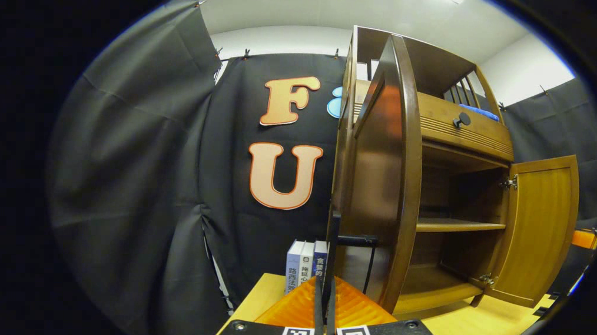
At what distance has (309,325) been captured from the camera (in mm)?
58

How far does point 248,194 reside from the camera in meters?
0.833

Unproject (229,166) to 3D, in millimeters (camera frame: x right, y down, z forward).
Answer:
(-328, -14, 859)

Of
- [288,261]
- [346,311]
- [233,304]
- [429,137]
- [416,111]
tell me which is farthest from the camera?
[233,304]

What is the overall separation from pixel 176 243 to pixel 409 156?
32.01 inches

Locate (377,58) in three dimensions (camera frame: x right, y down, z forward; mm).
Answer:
(336, -598, 689)

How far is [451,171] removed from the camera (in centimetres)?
63.0

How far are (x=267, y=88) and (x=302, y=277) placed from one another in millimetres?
947

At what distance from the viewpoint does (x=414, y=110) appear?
118 millimetres

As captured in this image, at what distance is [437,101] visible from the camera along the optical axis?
1.221 feet

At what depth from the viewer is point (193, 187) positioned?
0.742 m

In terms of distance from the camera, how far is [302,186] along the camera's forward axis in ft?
2.604

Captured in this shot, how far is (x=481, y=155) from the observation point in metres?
0.334

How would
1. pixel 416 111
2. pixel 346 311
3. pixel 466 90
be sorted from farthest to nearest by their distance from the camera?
pixel 466 90, pixel 416 111, pixel 346 311

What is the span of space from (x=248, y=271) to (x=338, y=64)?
1.359 m

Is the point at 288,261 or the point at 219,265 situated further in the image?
the point at 219,265

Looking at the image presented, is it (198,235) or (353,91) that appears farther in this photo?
(198,235)

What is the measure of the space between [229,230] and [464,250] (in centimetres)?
106.3

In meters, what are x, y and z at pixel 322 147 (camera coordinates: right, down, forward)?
(0.104, -0.101, 0.808)

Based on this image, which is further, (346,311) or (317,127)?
(317,127)

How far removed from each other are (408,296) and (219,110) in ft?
3.873

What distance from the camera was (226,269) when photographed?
78.2 centimetres

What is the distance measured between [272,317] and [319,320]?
0.024m
